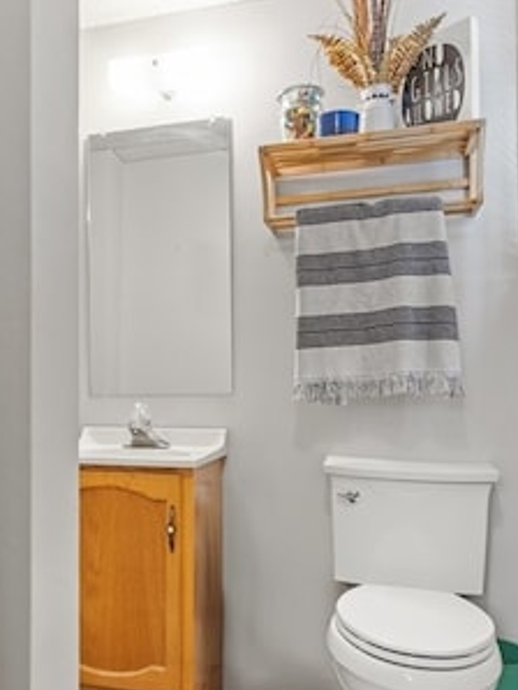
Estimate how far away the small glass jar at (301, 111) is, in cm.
214.5
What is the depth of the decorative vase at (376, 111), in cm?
205.9
